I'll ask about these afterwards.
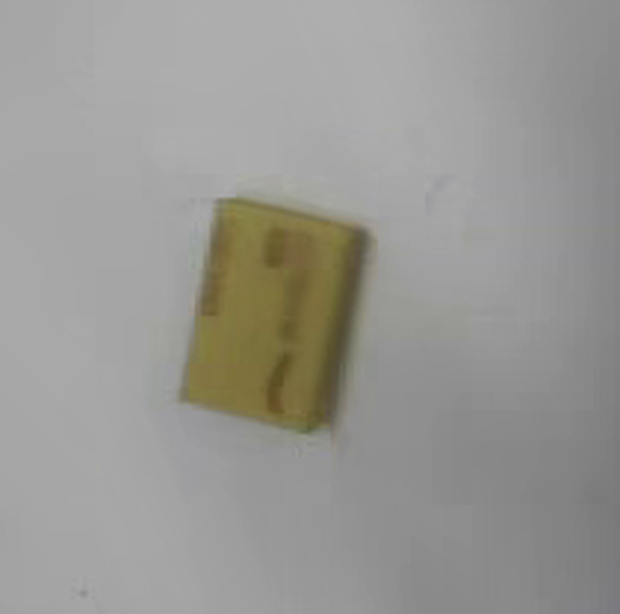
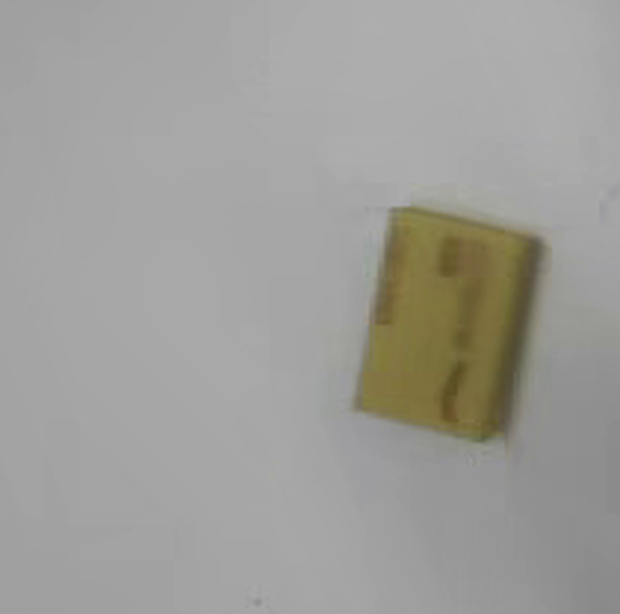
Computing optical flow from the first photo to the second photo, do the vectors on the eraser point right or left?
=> right
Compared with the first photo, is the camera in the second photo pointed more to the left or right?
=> left
